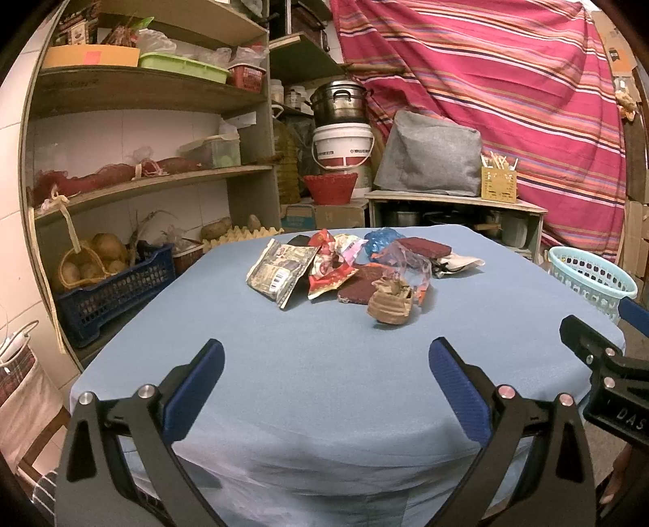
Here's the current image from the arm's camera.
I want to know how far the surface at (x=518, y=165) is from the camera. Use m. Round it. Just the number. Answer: 0.91
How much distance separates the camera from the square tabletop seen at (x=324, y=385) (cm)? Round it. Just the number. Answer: 20
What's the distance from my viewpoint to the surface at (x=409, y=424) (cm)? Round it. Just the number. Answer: 15
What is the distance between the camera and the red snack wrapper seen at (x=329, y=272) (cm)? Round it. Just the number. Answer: 34
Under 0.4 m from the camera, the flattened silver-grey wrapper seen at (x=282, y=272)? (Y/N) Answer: Y
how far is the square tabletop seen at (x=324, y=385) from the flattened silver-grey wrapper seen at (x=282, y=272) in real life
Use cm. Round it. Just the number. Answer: 18
